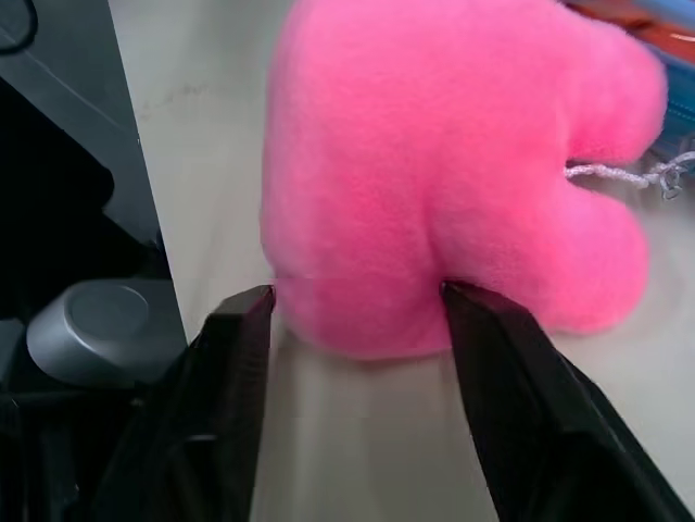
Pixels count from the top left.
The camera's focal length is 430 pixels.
[INFO] the point at (139, 302) depth (from camera) (m): 0.335
[INFO] range to the point at (469, 208) (m): 0.081
[INFO] the point at (116, 308) camera distance (m): 0.322
[INFO] the point at (483, 112) distance from viewpoint (m): 0.079
[INFO] the point at (469, 208) → the point at (581, 197) length (m): 0.030
